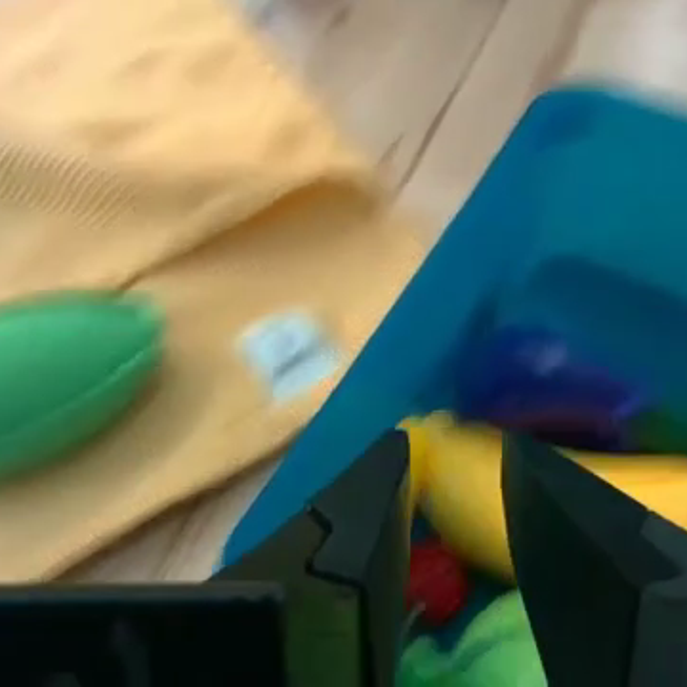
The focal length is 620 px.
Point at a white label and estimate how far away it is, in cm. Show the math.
Pixel: (287, 350)
Edges: (258, 371), (320, 331)
Size in pixels = √((320 - 258)² + (371 - 331)²) = 74 px
Physical size ≈ 2.6 cm
Depth = focal length · physical size / size in pixels = 620 · 2.6 / 74 = 21.8 cm
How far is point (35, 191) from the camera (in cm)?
25.6
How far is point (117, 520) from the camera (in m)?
0.186
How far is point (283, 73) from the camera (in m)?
0.306
